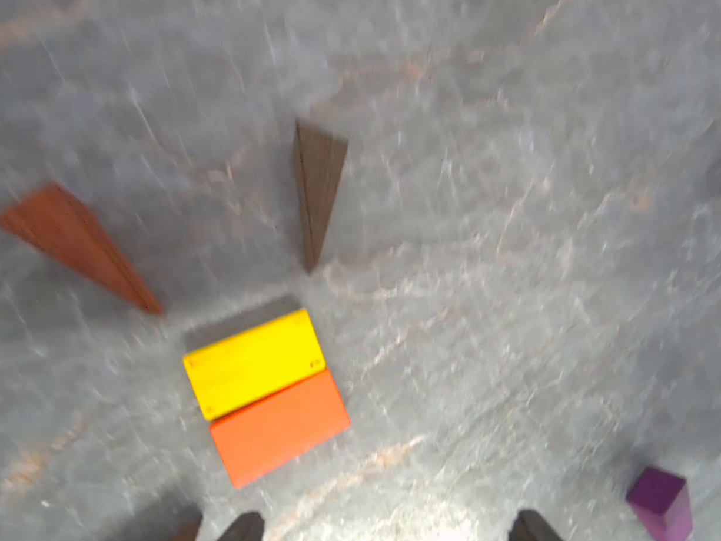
[INFO] depth at the yellow block located at column 236, row 371: 18.4cm
[INFO] the yellow block located at column 236, row 371 longest visible dimension: 5.9cm
[INFO] width (the yellow block located at column 236, row 371): 3.0cm
